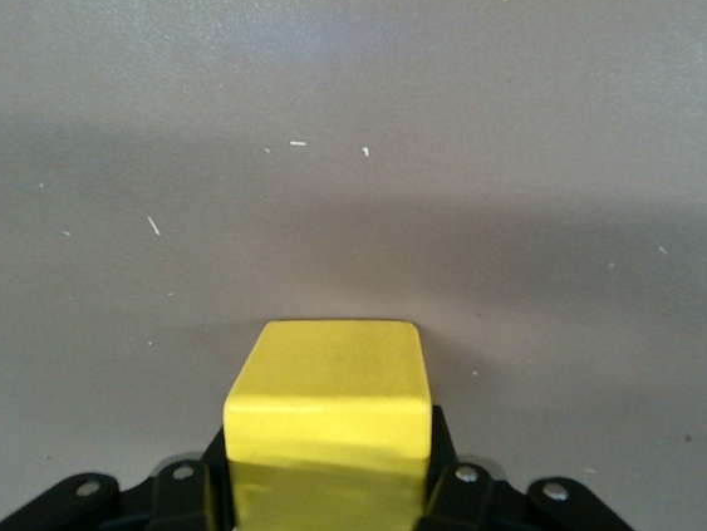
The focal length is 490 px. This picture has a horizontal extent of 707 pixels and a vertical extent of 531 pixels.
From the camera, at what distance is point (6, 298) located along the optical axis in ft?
0.560

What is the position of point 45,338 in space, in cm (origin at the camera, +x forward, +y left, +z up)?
(17.4, 10.8, -2.5)

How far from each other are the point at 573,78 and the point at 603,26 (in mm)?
15

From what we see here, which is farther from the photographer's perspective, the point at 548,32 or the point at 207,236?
the point at 207,236

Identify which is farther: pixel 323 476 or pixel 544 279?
pixel 544 279

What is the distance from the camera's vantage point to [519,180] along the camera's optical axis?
14.1 centimetres

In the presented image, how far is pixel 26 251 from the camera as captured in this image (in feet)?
0.541

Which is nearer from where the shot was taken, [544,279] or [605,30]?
[605,30]

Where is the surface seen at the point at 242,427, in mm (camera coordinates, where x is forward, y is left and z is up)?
(118, 26, -39)

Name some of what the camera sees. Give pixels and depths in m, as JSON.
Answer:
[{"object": "block", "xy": [328, 411], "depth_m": 0.116}]

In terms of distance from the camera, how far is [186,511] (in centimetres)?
10.3

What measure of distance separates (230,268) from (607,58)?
127 millimetres

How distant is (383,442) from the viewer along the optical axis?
4.61 inches

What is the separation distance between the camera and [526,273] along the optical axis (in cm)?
14.9

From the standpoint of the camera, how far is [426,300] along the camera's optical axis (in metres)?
0.155

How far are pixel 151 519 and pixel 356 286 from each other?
3.24 inches

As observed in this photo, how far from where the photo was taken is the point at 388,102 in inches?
5.46

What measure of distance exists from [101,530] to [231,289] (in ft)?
0.245
